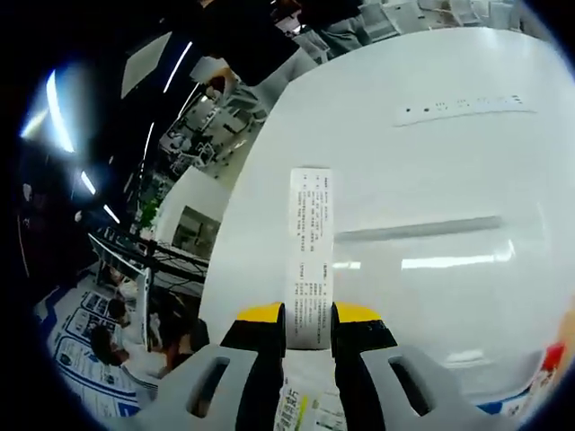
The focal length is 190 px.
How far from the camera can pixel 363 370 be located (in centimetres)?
4.7
